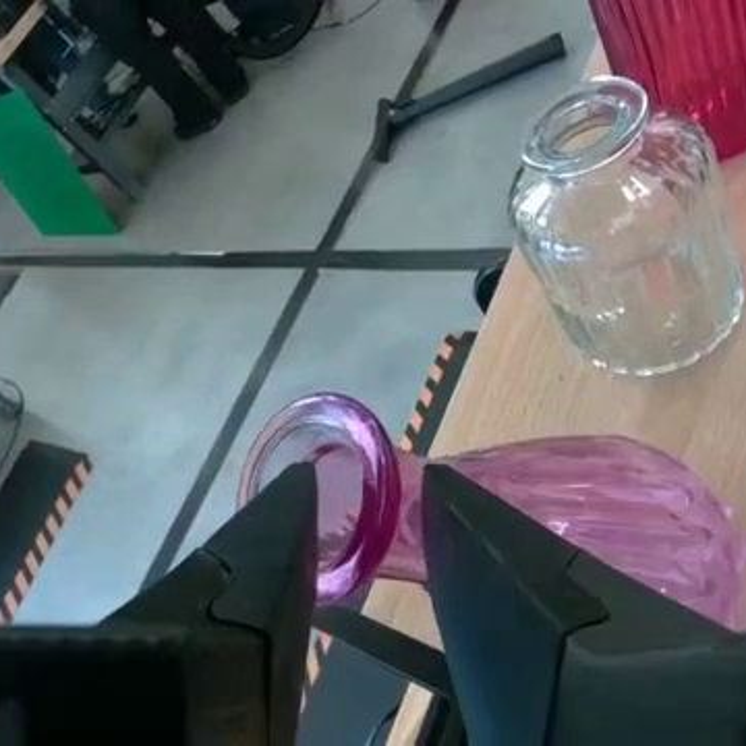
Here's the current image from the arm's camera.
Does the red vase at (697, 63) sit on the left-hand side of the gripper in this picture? No
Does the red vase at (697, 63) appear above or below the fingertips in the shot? The red vase at (697, 63) appears above the fingertips in the shot.
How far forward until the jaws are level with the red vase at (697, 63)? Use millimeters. 169 mm in the pointing direction.
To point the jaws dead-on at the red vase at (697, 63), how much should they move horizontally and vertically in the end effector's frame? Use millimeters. It's 127 mm to the right and 81 mm up.
